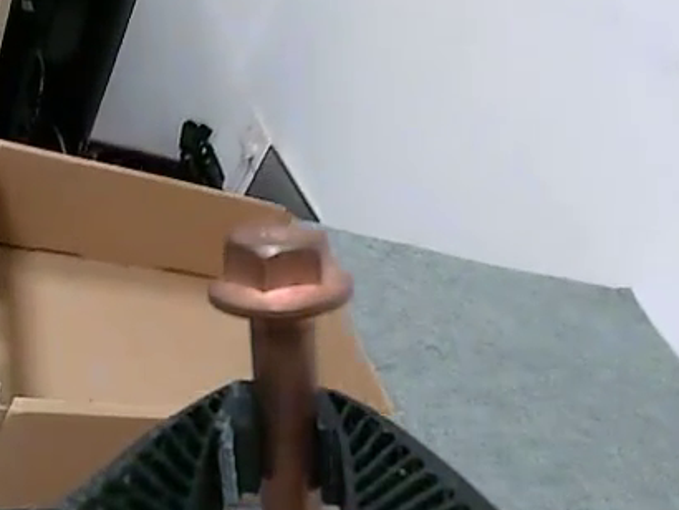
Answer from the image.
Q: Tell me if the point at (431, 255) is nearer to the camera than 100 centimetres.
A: Yep.
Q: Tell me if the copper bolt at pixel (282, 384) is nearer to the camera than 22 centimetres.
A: Yep.
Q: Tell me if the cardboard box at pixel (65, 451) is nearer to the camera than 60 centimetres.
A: Yep.
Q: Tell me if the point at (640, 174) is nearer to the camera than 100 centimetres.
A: Yep.
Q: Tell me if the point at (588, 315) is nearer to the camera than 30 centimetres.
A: Nope.
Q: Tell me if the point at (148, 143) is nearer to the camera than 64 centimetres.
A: Nope.
